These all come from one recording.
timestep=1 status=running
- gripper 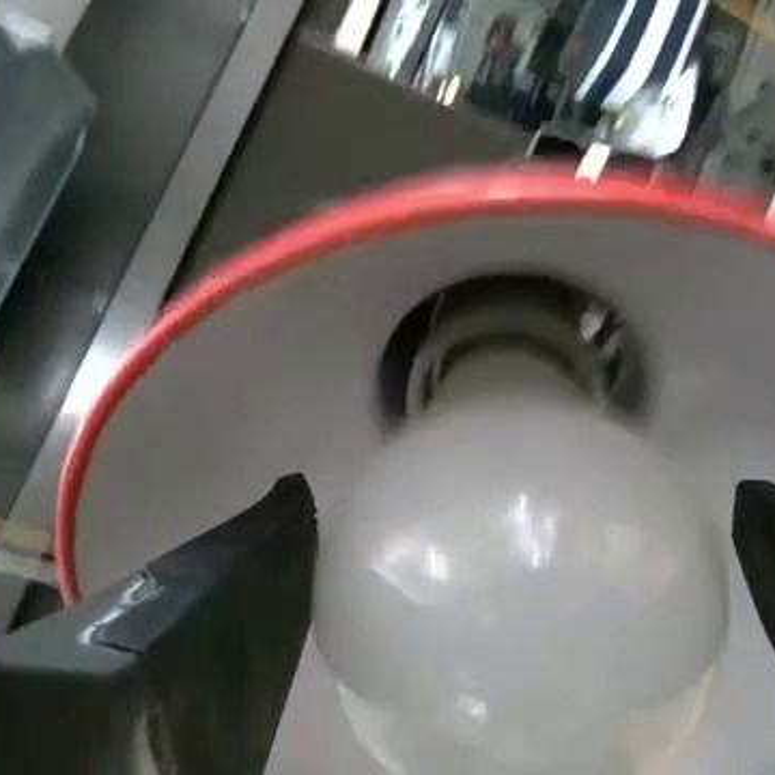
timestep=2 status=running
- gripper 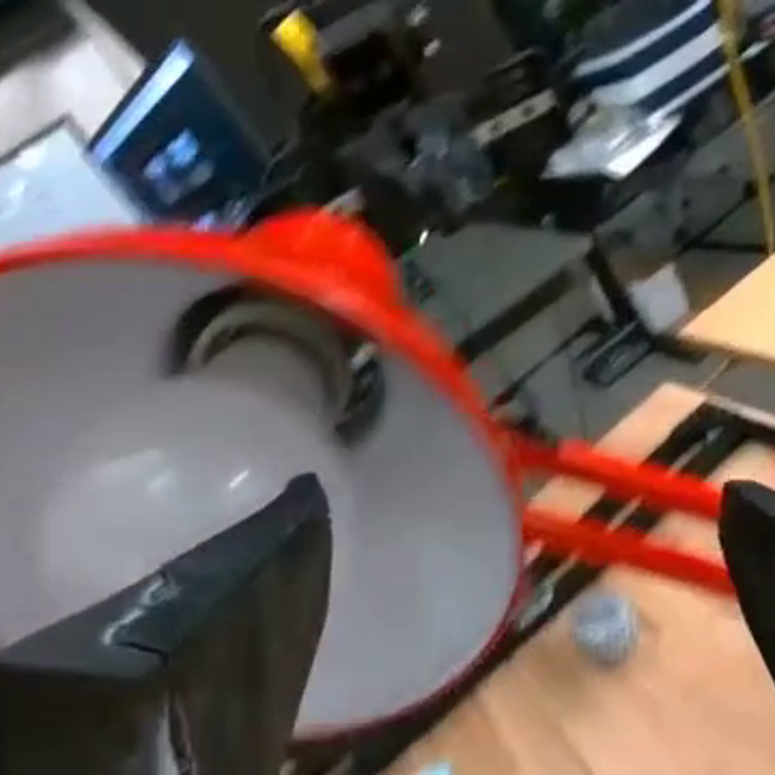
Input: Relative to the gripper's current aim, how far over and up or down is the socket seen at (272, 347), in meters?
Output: left: 0.047; up: 0.017
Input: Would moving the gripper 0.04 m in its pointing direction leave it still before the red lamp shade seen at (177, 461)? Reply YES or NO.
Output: NO
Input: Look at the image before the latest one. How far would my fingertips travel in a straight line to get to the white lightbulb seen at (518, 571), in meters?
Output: 0.015
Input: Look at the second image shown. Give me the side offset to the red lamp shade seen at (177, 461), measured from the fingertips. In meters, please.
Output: left: 0.066
